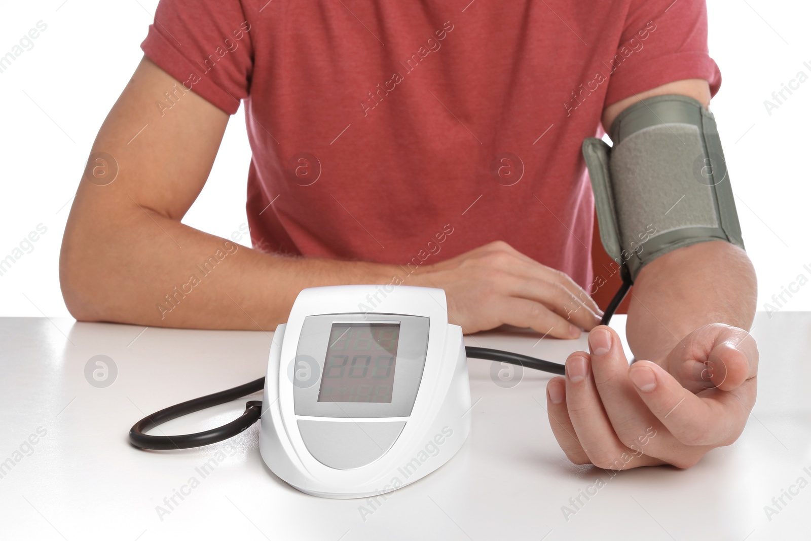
Give me the difference in range between the spot at (616, 58) and the spot at (589, 380), the first being farther.
roughly 0.325 meters
How much extra distance from the camera does the blood pressure cuff at (661, 182) have compared with the spot at (322, 313)?
roughly 0.168 meters
Let me know the depth of the spot at (101, 285).
roughly 0.663 meters
Next, the distance between the spot at (589, 380) and the blood pressure cuff at (661, 182).
roughly 0.283 meters
Based on this photo, what's the distance between the spot at (322, 313) and the spot at (616, 58)?
roughly 0.399 meters
